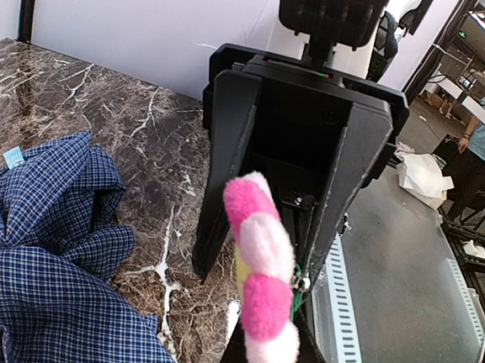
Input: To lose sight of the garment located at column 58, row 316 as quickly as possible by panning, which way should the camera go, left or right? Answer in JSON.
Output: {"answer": "right"}
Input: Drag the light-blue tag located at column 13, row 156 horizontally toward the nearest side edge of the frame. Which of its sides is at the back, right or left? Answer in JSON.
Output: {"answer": "right"}
